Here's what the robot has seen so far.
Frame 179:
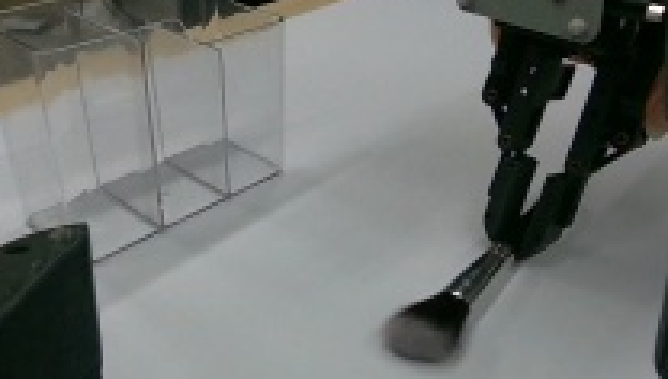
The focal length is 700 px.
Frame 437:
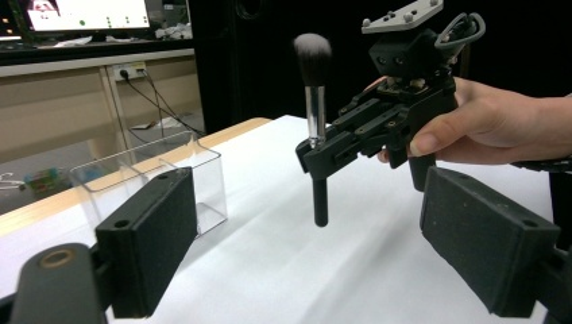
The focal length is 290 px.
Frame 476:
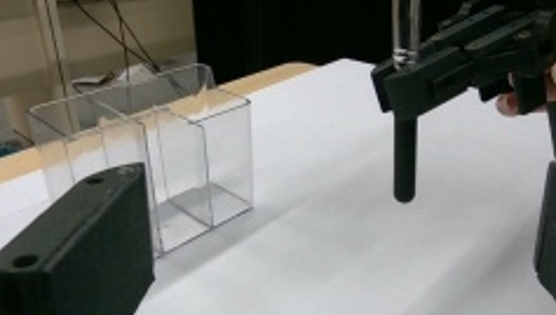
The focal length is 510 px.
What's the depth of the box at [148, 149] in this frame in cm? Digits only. 30.3
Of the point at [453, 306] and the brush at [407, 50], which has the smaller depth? brush at [407, 50]
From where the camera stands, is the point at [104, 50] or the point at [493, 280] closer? point at [493, 280]
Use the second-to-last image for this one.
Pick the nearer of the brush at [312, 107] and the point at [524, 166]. brush at [312, 107]
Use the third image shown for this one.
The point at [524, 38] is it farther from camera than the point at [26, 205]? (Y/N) N
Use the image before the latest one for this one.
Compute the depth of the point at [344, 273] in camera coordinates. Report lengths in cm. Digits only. 28.2
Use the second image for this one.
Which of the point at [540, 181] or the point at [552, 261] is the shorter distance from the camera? point at [552, 261]
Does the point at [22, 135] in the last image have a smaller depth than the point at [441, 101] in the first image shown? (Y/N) N
